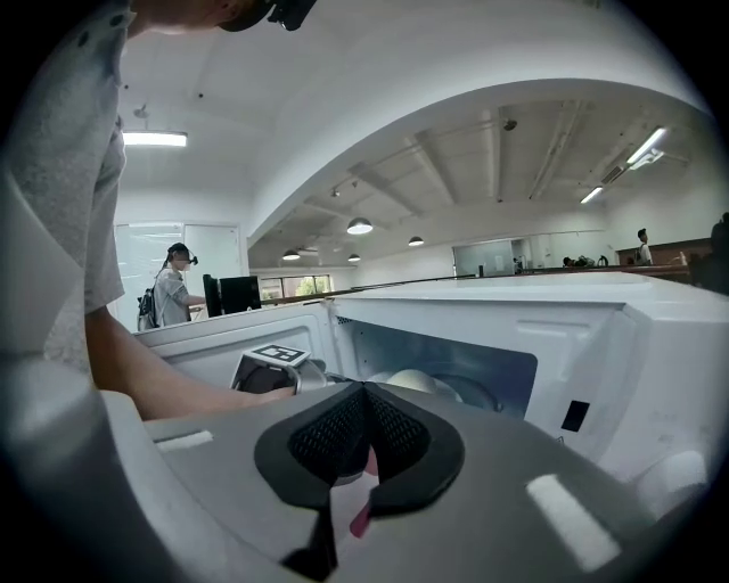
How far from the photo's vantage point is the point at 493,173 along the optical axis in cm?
298.4

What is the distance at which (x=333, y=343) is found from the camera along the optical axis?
312 mm

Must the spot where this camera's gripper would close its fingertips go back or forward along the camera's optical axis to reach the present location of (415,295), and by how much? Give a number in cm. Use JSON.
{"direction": "forward", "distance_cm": 4.6}

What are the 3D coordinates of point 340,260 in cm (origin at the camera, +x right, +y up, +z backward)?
(-80.3, 105.2, -533.0)

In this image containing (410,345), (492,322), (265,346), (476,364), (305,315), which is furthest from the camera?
(410,345)

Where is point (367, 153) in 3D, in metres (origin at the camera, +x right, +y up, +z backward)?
(0.016, 1.204, -1.237)

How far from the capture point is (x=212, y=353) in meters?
0.20

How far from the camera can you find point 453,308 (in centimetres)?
11.9

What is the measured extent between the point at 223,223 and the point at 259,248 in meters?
2.05

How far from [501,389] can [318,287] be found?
17.382 ft

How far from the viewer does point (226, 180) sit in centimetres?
220.7

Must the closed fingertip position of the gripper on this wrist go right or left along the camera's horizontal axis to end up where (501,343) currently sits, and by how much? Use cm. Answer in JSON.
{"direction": "right", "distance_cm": 9.5}

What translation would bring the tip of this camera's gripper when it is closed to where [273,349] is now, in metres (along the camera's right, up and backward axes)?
(-0.114, -0.020, -0.100)

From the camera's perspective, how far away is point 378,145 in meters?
1.15

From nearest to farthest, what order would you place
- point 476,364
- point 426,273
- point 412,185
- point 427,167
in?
1. point 476,364
2. point 427,167
3. point 412,185
4. point 426,273

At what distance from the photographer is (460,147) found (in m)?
2.50

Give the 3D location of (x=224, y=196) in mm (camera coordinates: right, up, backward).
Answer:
(-2419, 1676, -2246)

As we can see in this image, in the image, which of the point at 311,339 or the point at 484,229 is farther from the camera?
the point at 484,229

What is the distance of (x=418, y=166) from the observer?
3106 mm

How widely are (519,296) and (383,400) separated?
100 mm

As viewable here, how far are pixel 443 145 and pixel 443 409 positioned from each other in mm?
4027

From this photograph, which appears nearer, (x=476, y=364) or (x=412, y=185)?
(x=476, y=364)

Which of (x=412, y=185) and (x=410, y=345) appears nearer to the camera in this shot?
(x=410, y=345)

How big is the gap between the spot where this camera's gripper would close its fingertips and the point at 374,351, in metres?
0.27

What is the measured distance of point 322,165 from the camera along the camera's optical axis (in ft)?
4.52

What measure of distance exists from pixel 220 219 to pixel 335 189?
7.205 ft

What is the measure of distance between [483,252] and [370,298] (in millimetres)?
5338
